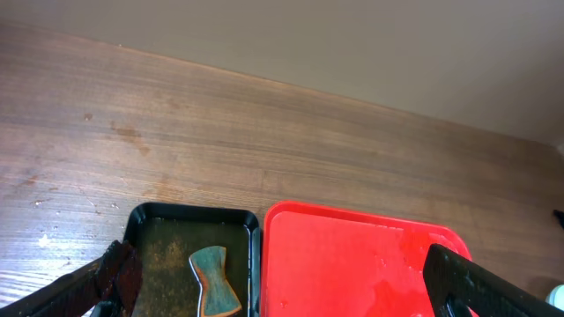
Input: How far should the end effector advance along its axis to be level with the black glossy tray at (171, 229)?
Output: roughly 0.272 meters
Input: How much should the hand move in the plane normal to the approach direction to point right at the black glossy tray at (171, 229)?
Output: left by 0.169 meters and down by 0.216 meters
